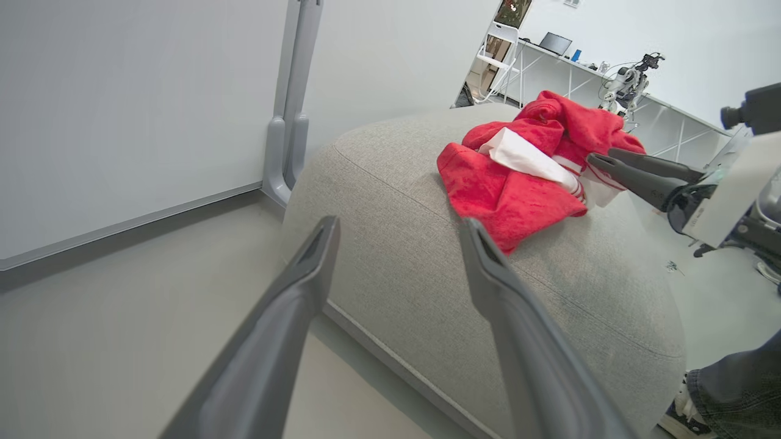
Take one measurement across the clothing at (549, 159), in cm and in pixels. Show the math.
True span ≈ 23.0 cm
Endpoints: (455, 210), (623, 121)
Span in pixels = sqrt((623 - 455)^2 + (210 - 121)^2) = 190 px
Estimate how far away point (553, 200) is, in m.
0.307
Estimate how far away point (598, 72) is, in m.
3.187
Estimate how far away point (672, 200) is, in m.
0.235
